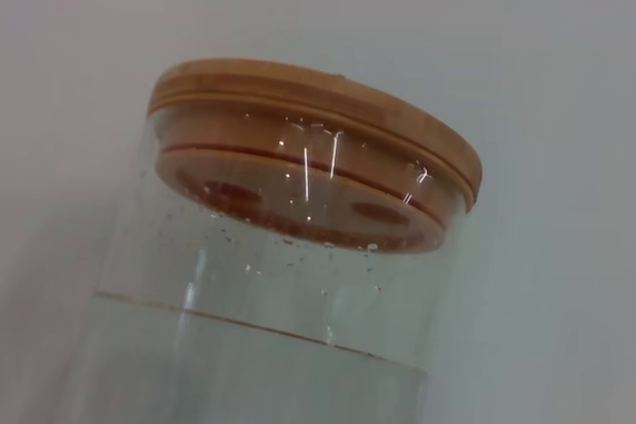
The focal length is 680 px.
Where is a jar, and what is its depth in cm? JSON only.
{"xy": [299, 183], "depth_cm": 25.8}
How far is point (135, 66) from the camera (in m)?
0.377
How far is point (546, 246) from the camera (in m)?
0.414
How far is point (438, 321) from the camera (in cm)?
40.3
